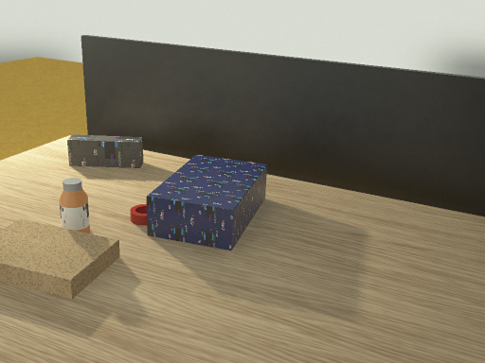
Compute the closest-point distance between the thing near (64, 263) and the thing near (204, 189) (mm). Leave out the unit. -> 80
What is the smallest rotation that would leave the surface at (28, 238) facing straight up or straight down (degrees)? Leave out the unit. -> 0
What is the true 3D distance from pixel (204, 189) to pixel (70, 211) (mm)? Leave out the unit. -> 222
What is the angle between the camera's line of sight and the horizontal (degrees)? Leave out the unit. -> 22
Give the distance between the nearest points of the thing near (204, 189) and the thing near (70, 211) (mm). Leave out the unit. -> 98
